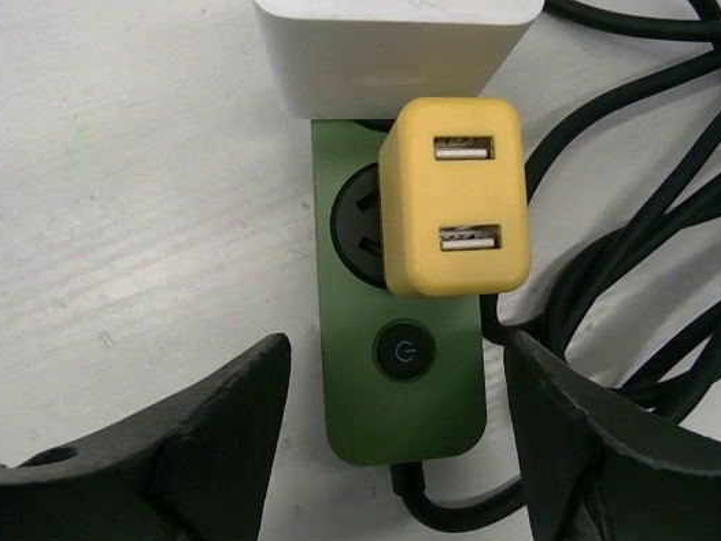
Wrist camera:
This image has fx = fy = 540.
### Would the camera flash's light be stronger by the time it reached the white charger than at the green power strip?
yes

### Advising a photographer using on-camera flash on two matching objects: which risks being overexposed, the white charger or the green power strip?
the white charger

